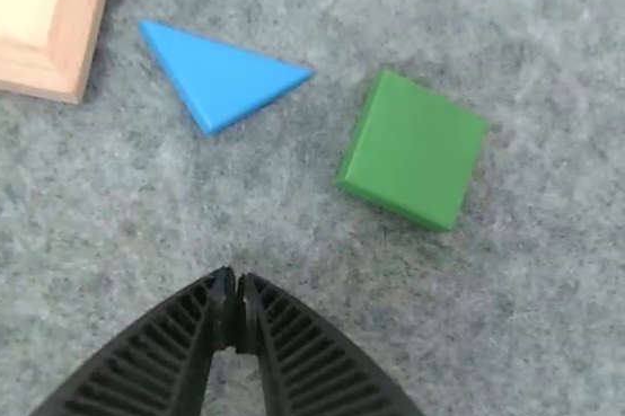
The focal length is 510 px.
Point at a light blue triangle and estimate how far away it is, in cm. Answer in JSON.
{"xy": [222, 80], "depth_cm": 13.7}
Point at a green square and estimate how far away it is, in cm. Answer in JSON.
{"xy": [413, 152], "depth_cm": 14.4}
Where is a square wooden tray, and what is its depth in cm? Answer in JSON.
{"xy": [1, 7], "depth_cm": 13.3}
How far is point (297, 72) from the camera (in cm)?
14.3
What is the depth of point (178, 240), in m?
0.14
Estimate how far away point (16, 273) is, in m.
0.13
